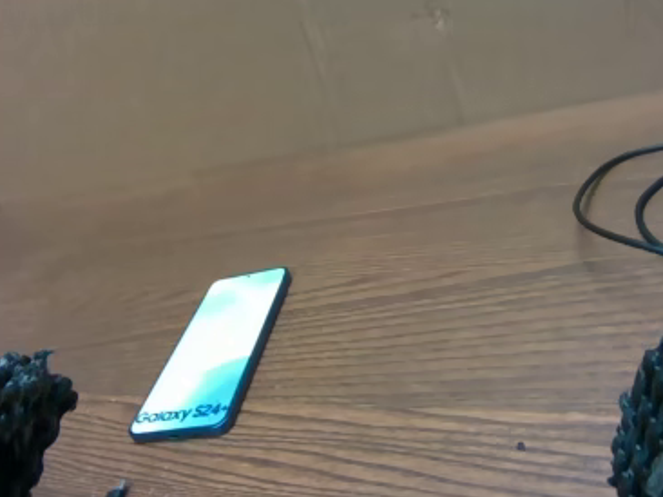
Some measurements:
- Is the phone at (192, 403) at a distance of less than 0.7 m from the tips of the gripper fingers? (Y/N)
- Y.
